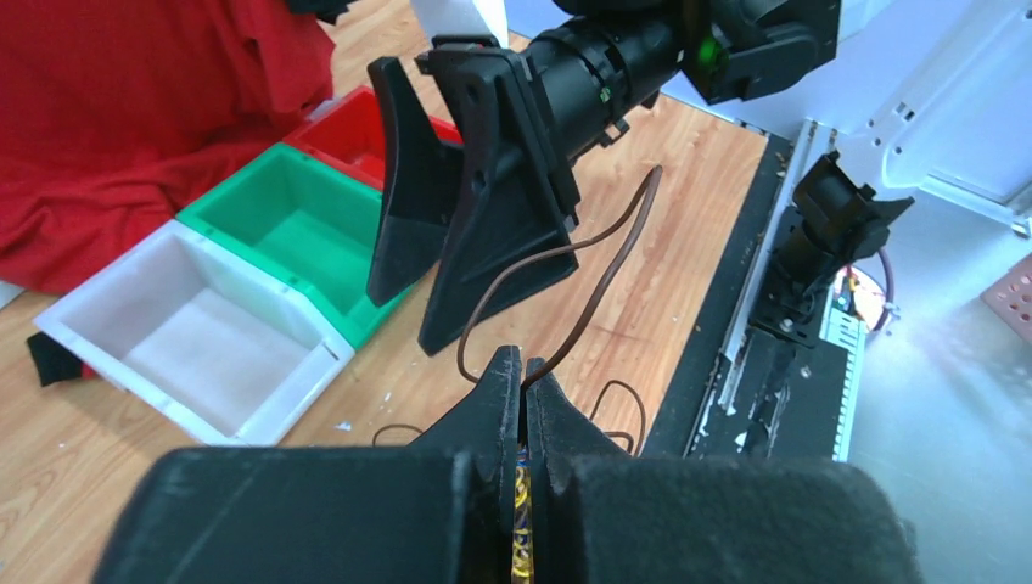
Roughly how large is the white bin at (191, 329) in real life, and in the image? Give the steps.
Physical size ≈ 18.6 cm
Opposite edges: (103, 270), (308, 406)
Apparent size = √((308 - 103)² + (406 - 270)²) = 246 px
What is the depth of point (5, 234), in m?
0.42
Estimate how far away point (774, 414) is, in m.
0.48
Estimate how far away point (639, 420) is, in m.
0.47
